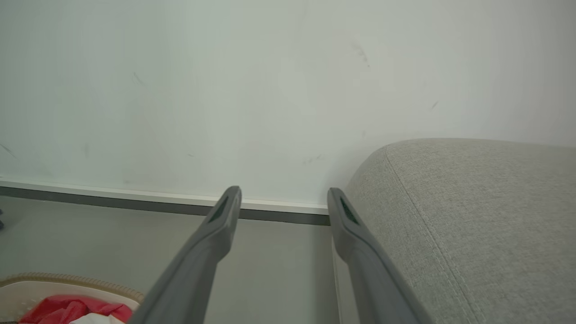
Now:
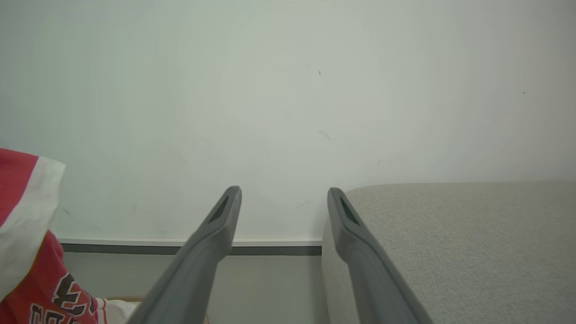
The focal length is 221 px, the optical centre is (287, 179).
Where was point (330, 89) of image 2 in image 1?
out of view
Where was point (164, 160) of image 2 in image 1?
[115, 78]
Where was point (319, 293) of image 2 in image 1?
[326, 277]
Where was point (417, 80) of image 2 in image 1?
out of view
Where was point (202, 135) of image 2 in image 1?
[166, 37]
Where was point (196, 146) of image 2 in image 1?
[159, 57]
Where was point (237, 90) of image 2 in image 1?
out of view
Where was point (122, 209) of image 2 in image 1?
[72, 149]
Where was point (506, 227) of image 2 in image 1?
out of view
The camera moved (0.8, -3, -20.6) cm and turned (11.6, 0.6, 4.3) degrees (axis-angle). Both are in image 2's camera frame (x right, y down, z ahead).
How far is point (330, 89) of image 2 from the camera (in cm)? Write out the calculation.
Same point in image 1: out of view, so can't triangulate
Estimated depth ≈ 56.9 cm
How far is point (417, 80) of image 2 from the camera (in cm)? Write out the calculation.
Same point in image 1: out of view, so can't triangulate
Estimated depth ≈ 55.1 cm
